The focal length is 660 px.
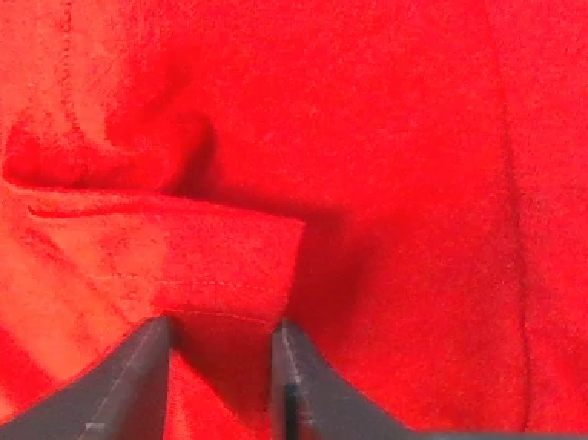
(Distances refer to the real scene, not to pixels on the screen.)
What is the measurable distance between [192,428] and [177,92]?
0.08 meters

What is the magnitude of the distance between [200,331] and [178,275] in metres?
0.01

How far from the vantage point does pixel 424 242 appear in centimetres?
14.9

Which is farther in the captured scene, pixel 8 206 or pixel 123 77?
pixel 8 206

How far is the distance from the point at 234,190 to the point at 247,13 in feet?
0.13

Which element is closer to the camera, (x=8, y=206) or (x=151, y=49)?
(x=151, y=49)

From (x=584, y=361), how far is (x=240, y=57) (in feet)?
0.33

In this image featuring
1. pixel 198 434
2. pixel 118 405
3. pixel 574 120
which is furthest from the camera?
pixel 198 434

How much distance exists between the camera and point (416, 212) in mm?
148

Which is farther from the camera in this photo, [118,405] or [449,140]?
[449,140]

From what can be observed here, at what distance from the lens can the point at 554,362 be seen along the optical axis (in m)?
0.15

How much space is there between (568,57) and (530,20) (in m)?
0.01

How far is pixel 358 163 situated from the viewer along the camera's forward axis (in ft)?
0.48

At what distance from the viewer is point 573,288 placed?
0.471ft

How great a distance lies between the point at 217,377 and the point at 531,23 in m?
0.10

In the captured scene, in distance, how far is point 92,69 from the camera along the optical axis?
139 millimetres

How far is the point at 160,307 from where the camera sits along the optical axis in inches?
5.84

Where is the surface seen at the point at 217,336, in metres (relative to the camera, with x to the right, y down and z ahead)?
(-0.018, 0.027, 0.150)

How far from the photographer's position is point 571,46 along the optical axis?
0.13 meters

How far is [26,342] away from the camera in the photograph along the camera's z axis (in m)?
0.18

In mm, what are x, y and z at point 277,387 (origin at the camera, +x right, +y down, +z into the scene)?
(-3, 31, 122)

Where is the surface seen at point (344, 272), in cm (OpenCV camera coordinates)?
(1.1, 1.2, 15.3)

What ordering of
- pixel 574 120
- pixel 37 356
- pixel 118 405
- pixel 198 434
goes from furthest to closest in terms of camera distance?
pixel 37 356 > pixel 198 434 > pixel 574 120 > pixel 118 405
